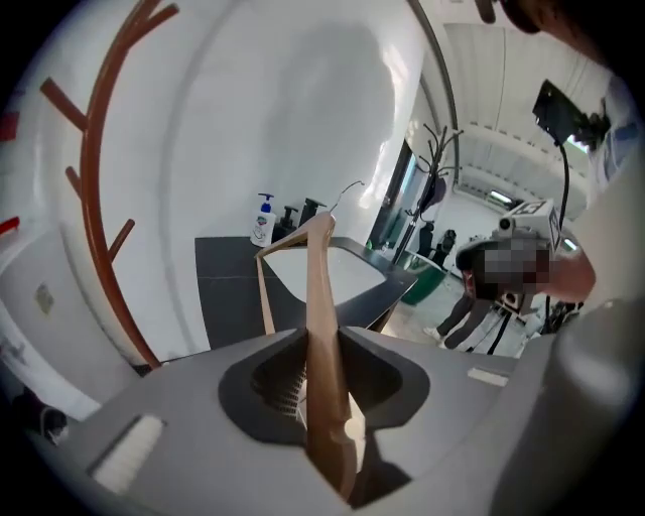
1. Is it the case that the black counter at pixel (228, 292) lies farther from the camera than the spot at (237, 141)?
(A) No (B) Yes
A
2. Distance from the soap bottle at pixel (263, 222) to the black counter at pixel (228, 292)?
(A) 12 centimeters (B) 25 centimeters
B
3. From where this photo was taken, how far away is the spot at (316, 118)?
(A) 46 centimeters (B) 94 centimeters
A
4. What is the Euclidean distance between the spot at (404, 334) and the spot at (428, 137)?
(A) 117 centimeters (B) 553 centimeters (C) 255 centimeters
C
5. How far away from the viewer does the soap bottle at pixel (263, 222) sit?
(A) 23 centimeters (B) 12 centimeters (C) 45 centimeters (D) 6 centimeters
C
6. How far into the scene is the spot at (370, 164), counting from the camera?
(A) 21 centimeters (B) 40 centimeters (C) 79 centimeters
C
